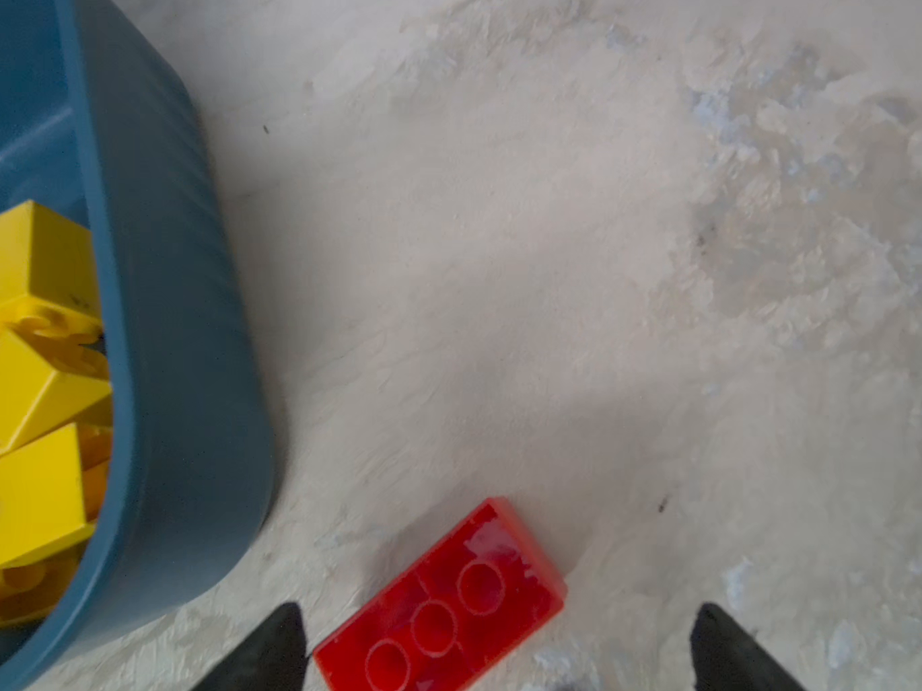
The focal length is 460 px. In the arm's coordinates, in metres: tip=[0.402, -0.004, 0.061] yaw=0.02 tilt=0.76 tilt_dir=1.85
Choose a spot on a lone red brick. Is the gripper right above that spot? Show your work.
Lone red brick: pixel (441, 628)
Going straight down, the gripper lands at: (515, 618)
Error right in the image: about -0.020 m
Error up in the image: about -0.003 m
Image right, in the arm's axes = (cos(yaw), sin(yaw)) = (cos(0.02), sin(0.02)) = (1.000, 0.020)
Image up, in the arm's axes = (-sin(yaw), cos(yaw)) = (-0.020, 1.000)
Move = error right * image right + error up * image up = -0.020 * (1.000, 0.020) + (-0.003) * (-0.020, 1.000) = (-0.020, -0.003) m
New position = tip + move = (0.402, -0.004) + (-0.020, -0.003) = (0.382, -0.007) m
Length of the move = sqrt((-0.020)^2 + (-0.003)^2) = 0.02022 m
Lined up (within 0.02 m)? 0.02022 >= 0.02, so no
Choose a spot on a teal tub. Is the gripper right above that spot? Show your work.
Teal tub: pixel (175, 335)
Going straight down, the gripper lands at: (515, 618)
Error right in the image: about -0.084 m
Error up in the image: about 0.068 m
Image right, in the arm's axes = (cos(yaw), sin(yaw)) = (cos(0.02), sin(0.02)) = (1.000, 0.020)
Image up, in the arm's axes = (-sin(yaw), cos(yaw)) = (-0.020, 1.000)
Move = error right * image right + error up * image up = -0.084 * (1.000, 0.020) + 0.068 * (-0.020, 1.000) = (-0.085, 0.066) m
New position = tip + move = (0.402, -0.004) + (-0.085, 0.066) = (0.317, 0.062) m
Length of the move = sqrt((-0.085)^2 + 0.066^2) = 0.108 m
Lined up (within 0.02 m)? 0.108 >= 0.02, so no
